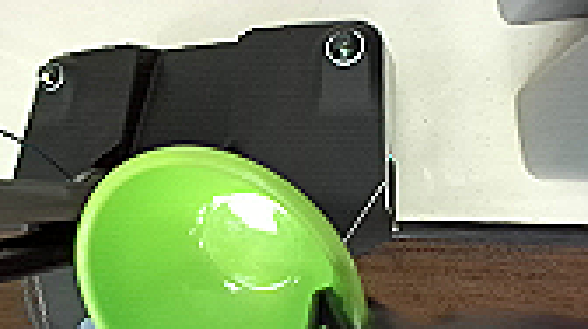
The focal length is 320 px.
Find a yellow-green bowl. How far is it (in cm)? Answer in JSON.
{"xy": [218, 236], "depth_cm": 16.9}
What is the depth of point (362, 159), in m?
0.42
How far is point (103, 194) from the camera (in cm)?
14.4
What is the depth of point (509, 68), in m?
0.64
